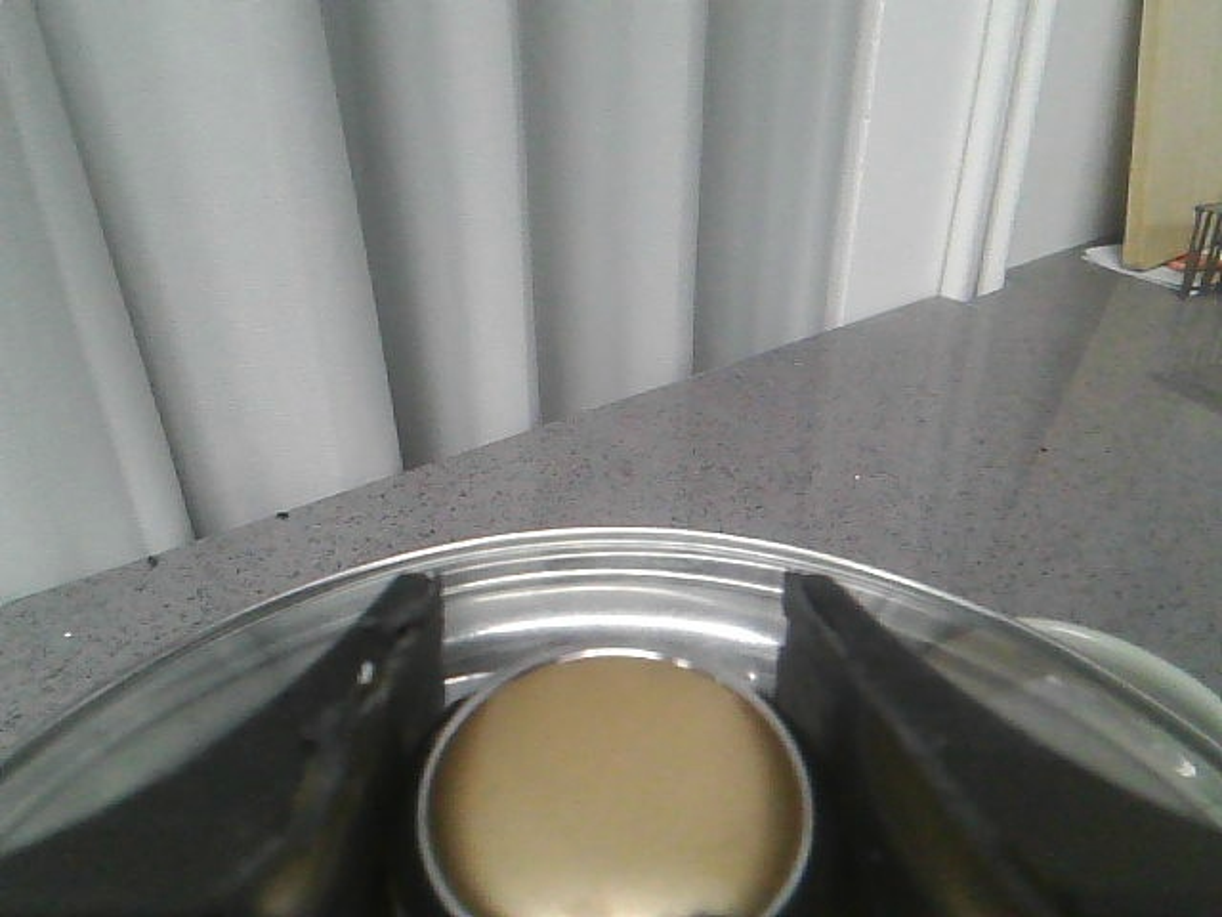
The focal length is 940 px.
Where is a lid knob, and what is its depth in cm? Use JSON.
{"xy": [613, 788], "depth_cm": 8.7}
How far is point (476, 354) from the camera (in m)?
0.558
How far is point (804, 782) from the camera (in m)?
0.089
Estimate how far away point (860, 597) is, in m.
0.224
